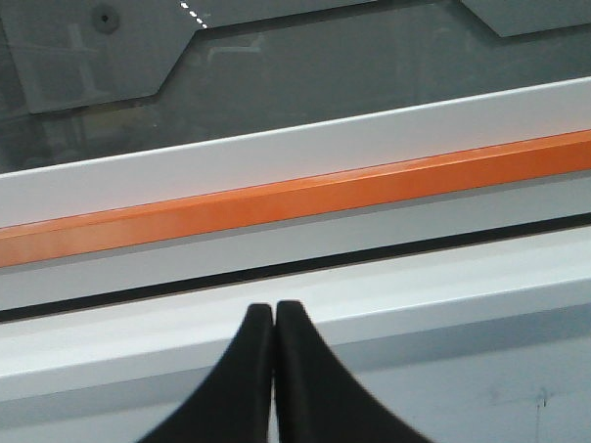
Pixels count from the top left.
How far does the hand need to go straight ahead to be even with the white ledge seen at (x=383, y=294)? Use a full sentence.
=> Looking down the gripper's axis, the fingertips are behind the white ledge seen at (x=383, y=294) by 0.173m.
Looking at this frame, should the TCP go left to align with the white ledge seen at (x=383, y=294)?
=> no
